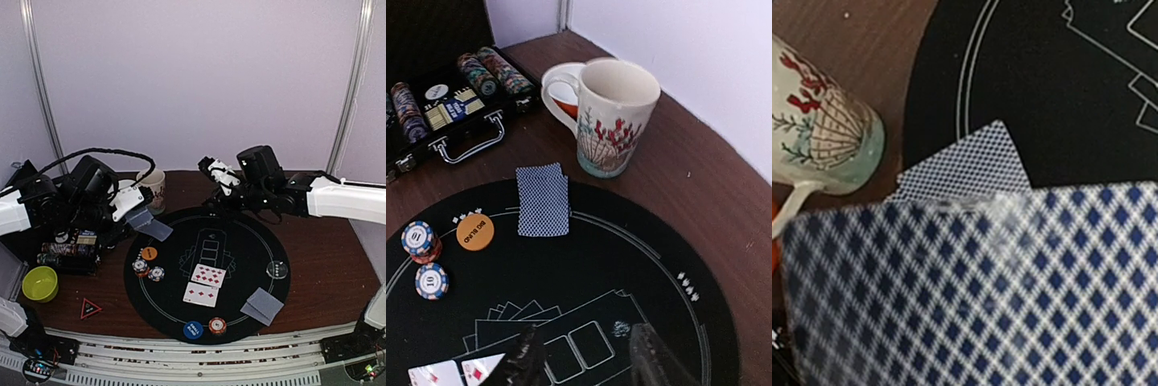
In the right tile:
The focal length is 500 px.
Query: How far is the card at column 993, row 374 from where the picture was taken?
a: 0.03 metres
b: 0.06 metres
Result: b
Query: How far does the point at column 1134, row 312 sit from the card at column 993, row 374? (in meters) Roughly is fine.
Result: 0.02 metres
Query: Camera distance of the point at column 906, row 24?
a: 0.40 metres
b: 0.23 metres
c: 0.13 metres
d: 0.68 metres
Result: a
